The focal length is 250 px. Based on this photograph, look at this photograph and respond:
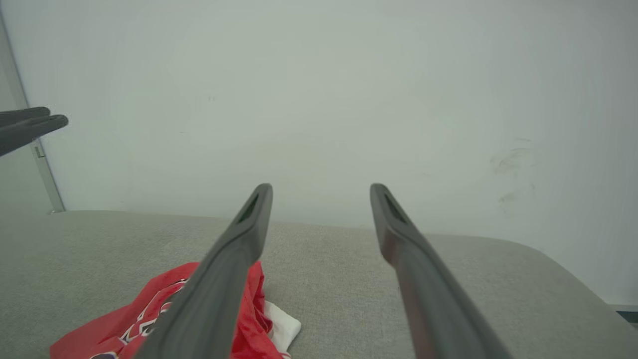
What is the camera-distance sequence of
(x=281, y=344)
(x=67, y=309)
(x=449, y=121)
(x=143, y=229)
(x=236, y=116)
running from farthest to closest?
(x=236, y=116) > (x=449, y=121) > (x=143, y=229) > (x=67, y=309) > (x=281, y=344)

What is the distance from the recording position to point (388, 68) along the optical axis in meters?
0.55

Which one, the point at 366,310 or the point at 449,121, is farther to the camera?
the point at 449,121

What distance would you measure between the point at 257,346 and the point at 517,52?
696 millimetres

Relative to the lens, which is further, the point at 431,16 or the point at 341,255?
the point at 431,16

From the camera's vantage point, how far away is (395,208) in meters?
0.09

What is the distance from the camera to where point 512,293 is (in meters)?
0.32

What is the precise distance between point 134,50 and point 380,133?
0.68 meters

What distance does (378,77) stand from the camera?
1.832ft

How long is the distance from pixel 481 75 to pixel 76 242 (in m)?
0.87

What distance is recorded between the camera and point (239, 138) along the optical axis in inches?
25.76

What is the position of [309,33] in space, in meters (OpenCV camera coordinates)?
(-0.020, -0.328, 0.555)

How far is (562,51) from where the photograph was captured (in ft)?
1.59

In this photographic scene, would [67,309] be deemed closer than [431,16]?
Yes

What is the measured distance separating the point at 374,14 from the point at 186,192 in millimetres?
691

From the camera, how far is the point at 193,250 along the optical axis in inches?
15.74

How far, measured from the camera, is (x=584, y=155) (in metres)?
0.54

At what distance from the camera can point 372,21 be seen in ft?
1.73

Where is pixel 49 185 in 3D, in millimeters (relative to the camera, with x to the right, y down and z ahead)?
(-934, 33, 803)

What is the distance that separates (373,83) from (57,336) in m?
0.65

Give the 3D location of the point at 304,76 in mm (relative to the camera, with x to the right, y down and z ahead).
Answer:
(-31, -240, 583)

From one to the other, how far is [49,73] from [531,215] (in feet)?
4.63

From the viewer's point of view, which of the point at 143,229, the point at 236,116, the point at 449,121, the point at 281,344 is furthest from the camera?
the point at 236,116
